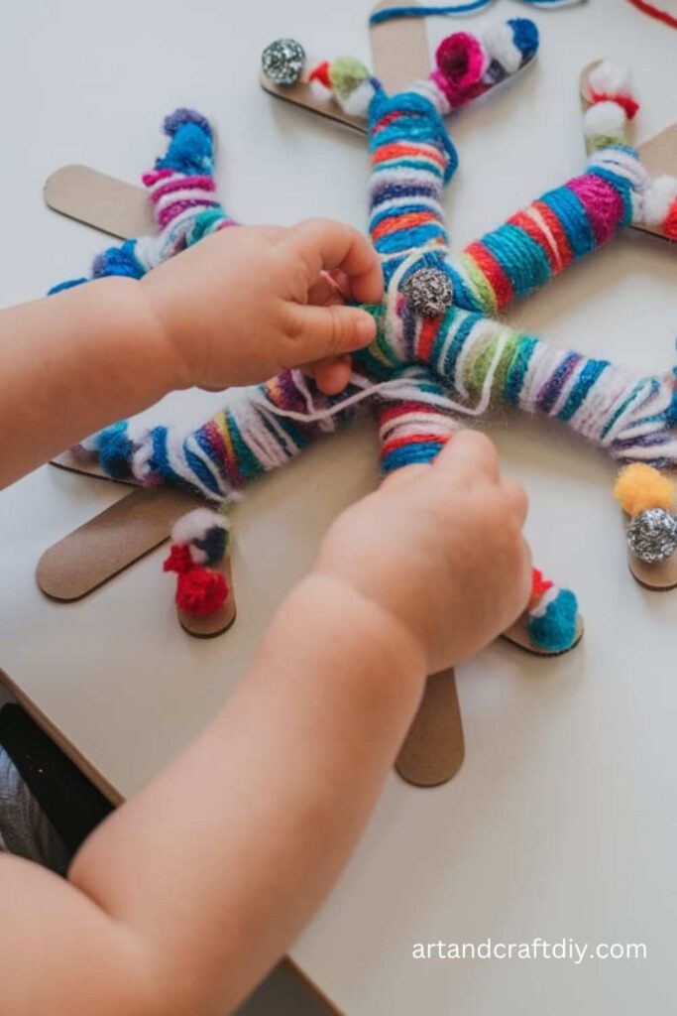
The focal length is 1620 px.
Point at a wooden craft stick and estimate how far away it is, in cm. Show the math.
Location: (111, 543)
Edges: (40, 587), (185, 492)
Span in pixels = sqrt((185 - 40)^2 + (587 - 492)^2) = 173 px
True span: about 5.7 cm
Depth = focal length * true span / span in pixels = 1620 * 5.7 / 173 = 53.4 cm
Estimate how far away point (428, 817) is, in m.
0.476
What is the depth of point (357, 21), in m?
0.610
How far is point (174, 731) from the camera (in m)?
0.494
